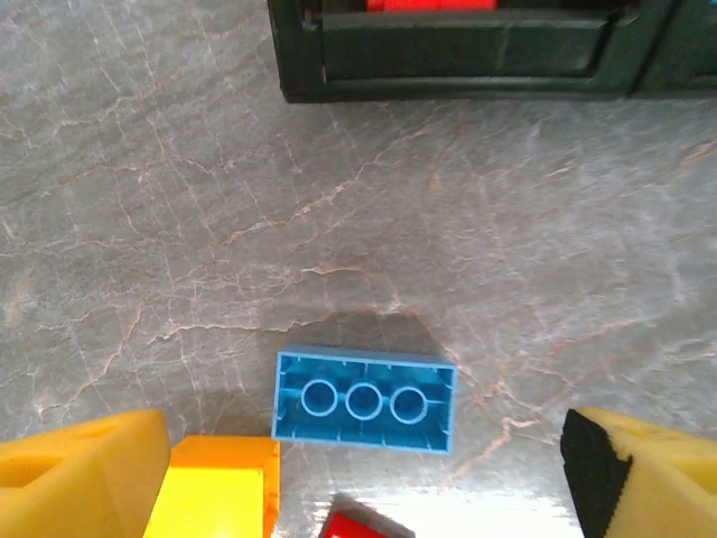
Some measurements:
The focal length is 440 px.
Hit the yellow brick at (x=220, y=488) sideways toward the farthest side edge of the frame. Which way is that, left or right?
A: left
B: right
B
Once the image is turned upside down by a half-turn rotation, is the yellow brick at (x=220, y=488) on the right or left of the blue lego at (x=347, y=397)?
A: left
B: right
B
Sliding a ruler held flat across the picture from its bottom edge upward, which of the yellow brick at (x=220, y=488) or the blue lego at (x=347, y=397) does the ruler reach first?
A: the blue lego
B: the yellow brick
B
